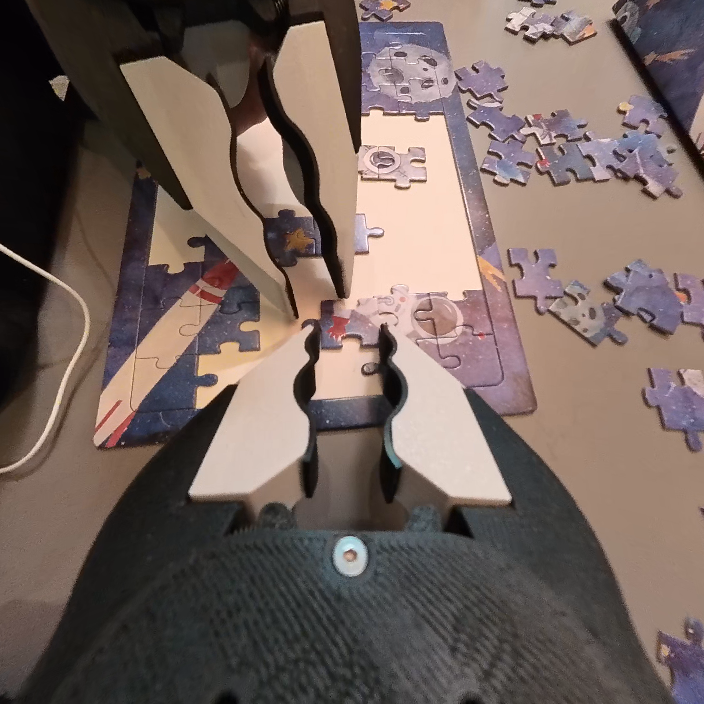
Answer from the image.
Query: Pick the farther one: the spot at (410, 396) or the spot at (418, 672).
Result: the spot at (410, 396)
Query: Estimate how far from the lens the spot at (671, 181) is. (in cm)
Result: 19.3 cm
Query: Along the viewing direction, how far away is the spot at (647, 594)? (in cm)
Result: 12.8 cm
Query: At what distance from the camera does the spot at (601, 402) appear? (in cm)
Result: 15.2 cm
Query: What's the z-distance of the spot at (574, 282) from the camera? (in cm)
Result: 17.1 cm
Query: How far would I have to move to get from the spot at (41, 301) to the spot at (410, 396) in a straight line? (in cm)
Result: 20.1 cm
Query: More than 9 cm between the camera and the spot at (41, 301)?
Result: yep
